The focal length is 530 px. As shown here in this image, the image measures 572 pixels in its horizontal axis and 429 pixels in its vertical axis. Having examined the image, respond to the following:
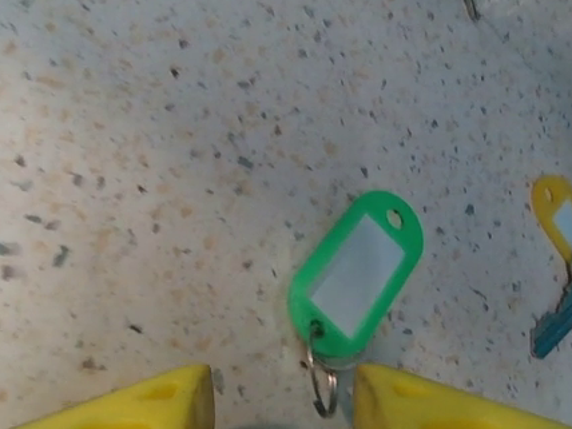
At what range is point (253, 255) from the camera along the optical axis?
0.374ft

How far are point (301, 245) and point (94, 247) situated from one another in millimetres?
46

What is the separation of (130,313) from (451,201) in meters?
0.097

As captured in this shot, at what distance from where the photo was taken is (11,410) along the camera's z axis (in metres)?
0.084

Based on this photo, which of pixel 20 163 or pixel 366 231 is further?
pixel 366 231

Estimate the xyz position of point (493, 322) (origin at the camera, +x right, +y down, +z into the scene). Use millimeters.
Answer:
(58, 30, 149)

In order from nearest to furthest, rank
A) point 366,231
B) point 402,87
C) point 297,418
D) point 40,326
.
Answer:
point 40,326 → point 297,418 → point 366,231 → point 402,87

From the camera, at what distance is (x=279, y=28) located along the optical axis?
136mm

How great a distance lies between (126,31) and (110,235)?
46 millimetres

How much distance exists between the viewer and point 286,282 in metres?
0.117

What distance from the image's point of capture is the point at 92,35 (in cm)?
10.7

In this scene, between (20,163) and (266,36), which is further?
(266,36)

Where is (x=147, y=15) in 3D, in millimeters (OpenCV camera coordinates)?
(-31, -45, 116)

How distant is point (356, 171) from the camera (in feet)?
0.447

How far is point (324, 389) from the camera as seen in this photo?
4.52 inches

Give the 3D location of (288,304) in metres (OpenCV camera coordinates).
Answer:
(0.000, 0.020, 0.115)

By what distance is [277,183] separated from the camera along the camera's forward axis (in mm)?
122

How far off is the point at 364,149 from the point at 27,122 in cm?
8.2

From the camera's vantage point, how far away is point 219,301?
0.107 m

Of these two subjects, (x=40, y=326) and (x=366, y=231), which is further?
(x=366, y=231)

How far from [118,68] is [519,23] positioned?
16.3 centimetres

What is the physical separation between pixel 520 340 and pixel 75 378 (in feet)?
0.399

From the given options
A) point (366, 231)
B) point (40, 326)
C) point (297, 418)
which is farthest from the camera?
point (366, 231)
